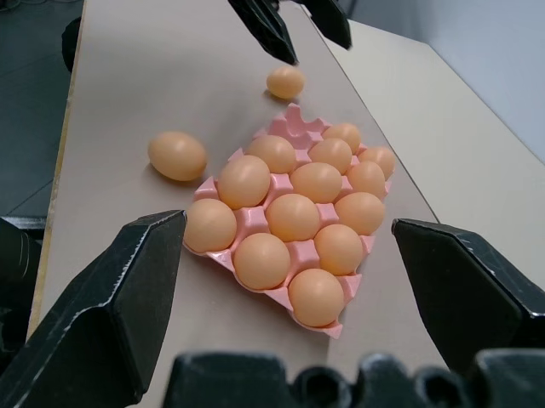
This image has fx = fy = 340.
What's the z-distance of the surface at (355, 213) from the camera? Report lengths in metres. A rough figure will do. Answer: Looks like 0.28 metres.
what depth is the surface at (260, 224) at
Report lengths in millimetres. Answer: I'd estimate 248 millimetres.
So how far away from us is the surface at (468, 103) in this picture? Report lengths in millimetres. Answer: 691 millimetres.
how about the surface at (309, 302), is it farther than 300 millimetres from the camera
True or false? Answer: false
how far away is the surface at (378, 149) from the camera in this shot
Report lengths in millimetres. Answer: It's about 359 millimetres away.
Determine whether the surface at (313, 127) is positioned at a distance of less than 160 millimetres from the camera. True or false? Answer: false
